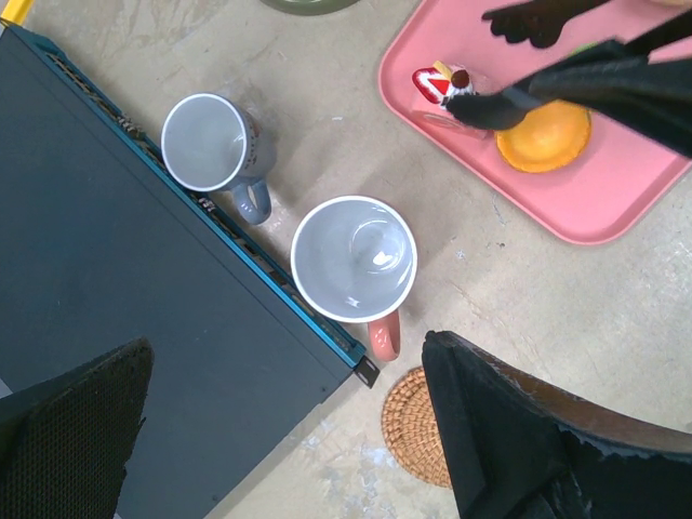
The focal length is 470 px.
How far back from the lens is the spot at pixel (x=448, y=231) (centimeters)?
38.0

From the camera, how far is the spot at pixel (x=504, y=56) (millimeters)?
355

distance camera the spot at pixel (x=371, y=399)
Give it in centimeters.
41.0

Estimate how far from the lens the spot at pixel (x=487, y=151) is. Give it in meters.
0.364

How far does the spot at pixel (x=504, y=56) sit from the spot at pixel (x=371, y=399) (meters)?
0.297

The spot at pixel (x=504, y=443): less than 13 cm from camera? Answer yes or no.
Yes

